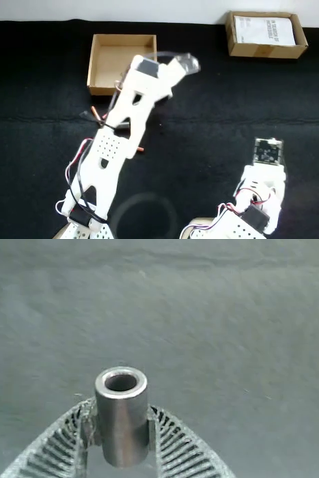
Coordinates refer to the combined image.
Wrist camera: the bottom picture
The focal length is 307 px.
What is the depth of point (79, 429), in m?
0.11
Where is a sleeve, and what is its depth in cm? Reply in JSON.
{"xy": [120, 402], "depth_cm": 11.0}
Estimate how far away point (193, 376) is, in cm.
21.4
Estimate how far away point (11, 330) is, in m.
0.17
